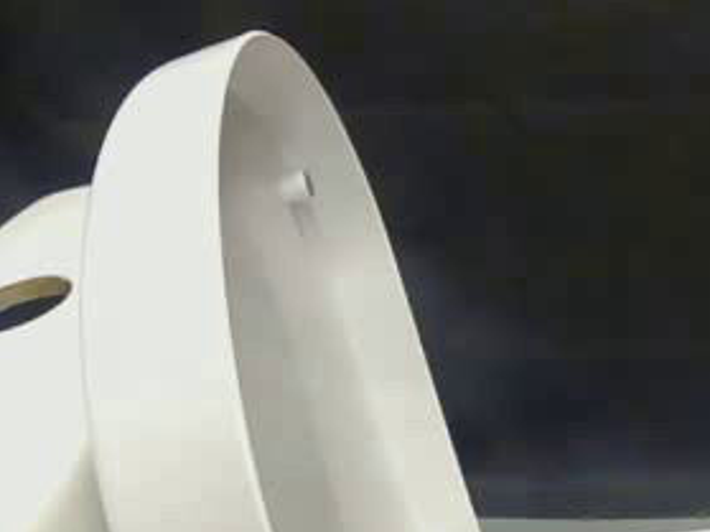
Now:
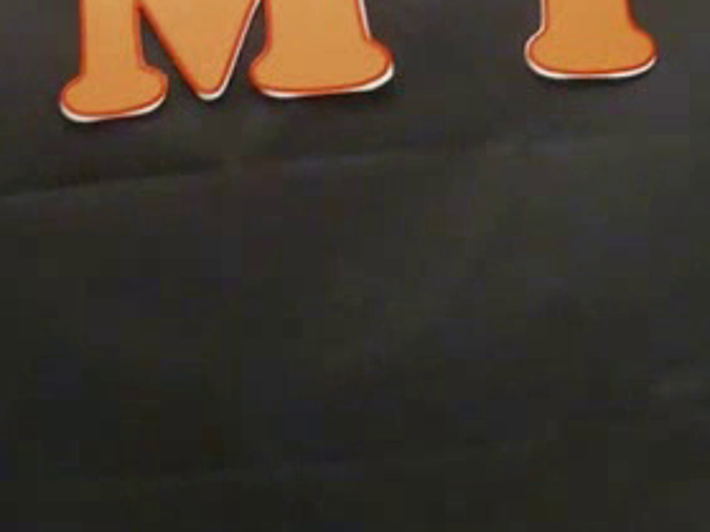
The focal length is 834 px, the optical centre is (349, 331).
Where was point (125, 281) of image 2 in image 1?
out of view
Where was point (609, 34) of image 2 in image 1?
out of view
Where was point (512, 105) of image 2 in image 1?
out of view
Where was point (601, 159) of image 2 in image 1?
out of view
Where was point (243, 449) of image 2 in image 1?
[477, 93]
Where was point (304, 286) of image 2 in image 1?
out of view
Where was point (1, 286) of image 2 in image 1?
out of view
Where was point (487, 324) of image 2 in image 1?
out of view
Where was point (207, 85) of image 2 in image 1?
out of view
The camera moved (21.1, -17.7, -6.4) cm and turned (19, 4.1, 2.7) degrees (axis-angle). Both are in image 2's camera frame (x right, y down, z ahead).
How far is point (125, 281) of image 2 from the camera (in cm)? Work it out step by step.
Match in image 1: out of view, so can't triangulate
Depth ≈ 101.3 cm
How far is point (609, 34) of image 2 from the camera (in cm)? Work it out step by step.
Match in image 1: out of view, so can't triangulate
Depth ≈ 96.6 cm
